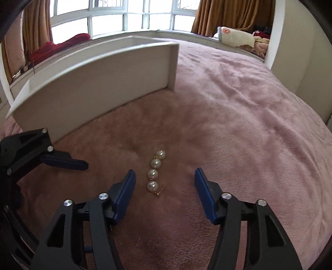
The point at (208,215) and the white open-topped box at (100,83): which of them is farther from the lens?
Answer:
The white open-topped box at (100,83) is the more distant one.
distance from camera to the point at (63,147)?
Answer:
Close to 5.7 inches.
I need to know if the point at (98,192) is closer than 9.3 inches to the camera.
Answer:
yes
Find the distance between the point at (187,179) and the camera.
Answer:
The camera is 5.1 inches from the point at (187,179).
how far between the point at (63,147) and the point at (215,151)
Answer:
Roughly 8.4 inches.
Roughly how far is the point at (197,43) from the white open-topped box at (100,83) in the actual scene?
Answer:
Somewhere around 63.3 inches.
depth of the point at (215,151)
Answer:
Its depth is about 5.8 inches.
